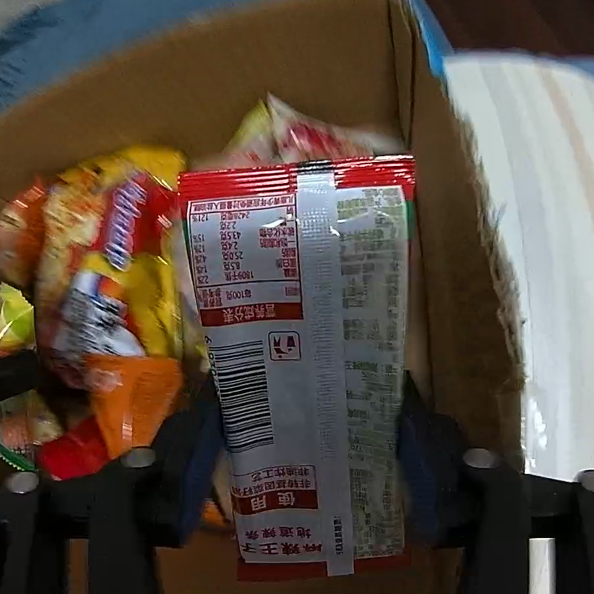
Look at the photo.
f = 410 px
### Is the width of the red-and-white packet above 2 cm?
yes

